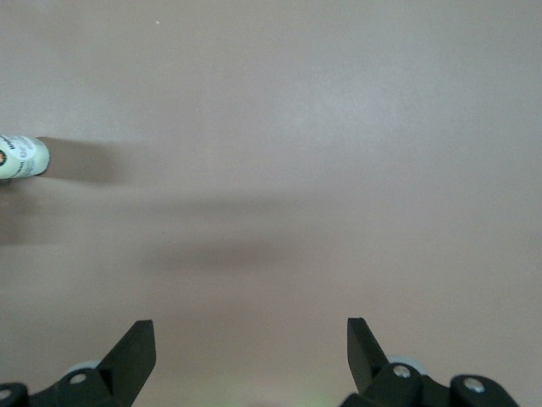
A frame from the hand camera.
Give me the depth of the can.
The depth is 53.2 cm.

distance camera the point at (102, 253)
Roughly 64.0 cm from the viewpoint.

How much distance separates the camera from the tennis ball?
I can't tell, because I don't see any tennis ball.

